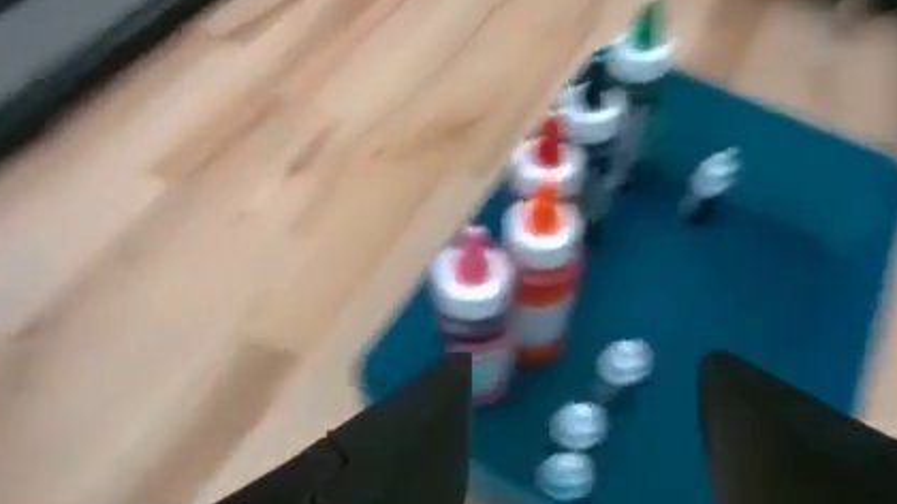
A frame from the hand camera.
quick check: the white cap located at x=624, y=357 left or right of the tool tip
Should be right.

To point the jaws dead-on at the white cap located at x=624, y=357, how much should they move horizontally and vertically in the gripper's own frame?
Move 3.4 cm to the right and 9.4 cm down.

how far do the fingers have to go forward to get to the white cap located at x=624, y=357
Around 19.0 cm to go.

